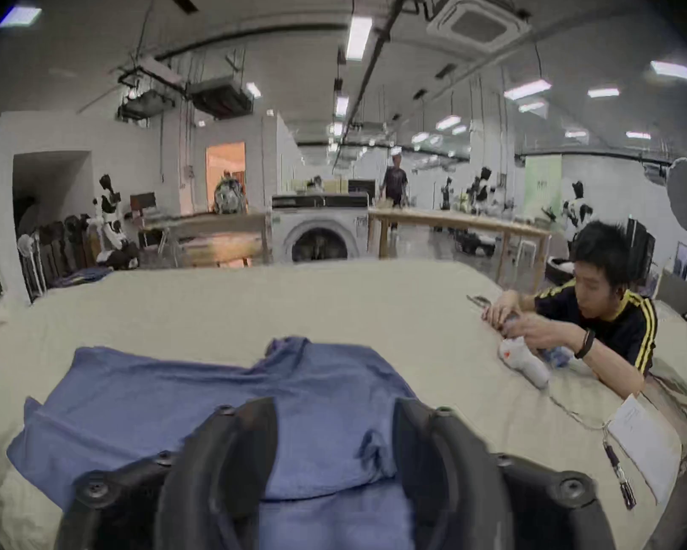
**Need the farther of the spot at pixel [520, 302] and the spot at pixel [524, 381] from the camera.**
spot at pixel [520, 302]

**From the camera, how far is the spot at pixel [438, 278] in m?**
0.84

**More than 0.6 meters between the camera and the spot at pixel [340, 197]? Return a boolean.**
true

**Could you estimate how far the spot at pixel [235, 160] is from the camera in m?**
5.51

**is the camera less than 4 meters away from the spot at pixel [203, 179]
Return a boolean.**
false

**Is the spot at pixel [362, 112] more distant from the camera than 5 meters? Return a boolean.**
true

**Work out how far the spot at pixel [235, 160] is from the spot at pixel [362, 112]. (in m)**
3.88

